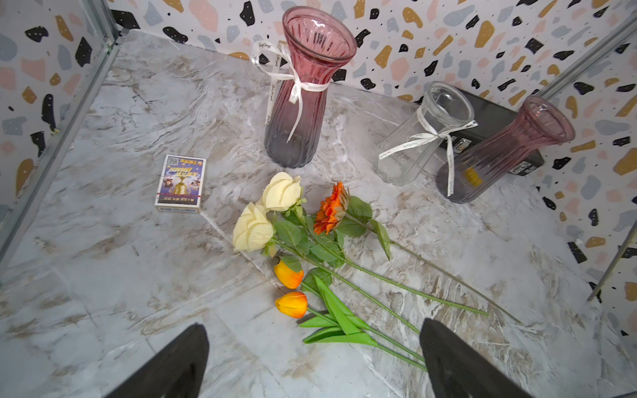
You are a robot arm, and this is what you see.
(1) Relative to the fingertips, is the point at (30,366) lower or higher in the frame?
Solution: lower
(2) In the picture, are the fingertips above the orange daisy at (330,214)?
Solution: no
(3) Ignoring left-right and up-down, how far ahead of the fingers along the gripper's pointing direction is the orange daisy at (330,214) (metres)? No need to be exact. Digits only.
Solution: 0.25
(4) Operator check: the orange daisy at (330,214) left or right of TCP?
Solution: right
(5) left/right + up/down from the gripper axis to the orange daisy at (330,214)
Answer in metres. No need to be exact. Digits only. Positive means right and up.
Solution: 0.03, -0.08
